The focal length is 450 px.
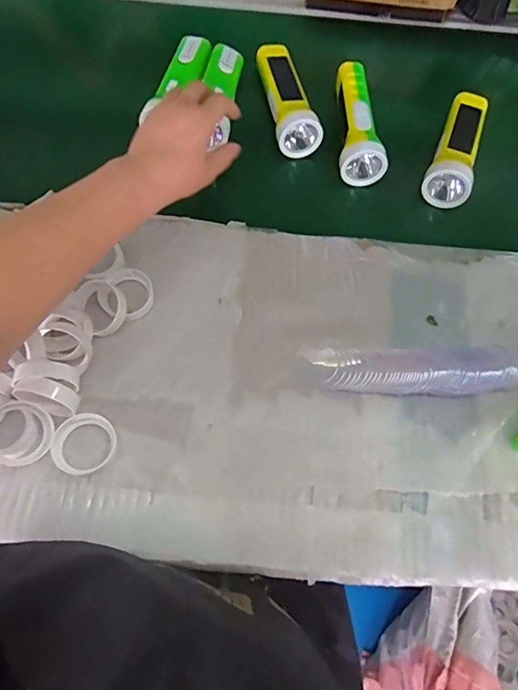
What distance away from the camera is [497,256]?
0.486m

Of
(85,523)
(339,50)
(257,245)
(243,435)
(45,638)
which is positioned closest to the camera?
(45,638)

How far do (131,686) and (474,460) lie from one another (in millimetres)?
333

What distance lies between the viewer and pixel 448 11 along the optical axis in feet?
1.862

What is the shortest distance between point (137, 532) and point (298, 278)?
0.913 feet

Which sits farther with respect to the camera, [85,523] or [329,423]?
[329,423]

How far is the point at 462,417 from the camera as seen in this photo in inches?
16.90

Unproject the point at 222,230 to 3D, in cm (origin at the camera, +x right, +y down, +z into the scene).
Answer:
(-4.0, -12.5, 49.4)

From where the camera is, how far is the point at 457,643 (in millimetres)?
614

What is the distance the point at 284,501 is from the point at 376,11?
23.76 inches

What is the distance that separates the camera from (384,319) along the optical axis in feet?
1.479

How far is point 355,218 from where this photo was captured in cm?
56.3

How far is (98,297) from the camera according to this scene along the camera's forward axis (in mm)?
447

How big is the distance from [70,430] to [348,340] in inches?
10.57

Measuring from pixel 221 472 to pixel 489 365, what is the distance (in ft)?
0.905

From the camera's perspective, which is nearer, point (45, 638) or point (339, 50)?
point (45, 638)

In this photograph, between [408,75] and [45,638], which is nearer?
[45,638]

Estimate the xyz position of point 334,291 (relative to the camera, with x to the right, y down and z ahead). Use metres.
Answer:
(0.076, -0.054, 0.456)

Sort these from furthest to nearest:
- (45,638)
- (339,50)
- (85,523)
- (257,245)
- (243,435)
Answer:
(339,50)
(257,245)
(243,435)
(85,523)
(45,638)

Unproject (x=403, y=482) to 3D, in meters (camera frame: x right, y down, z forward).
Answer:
(0.128, 0.122, 0.401)

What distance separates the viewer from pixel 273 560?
375 mm

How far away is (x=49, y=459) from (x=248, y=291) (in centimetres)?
24.0

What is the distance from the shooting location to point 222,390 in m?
0.427
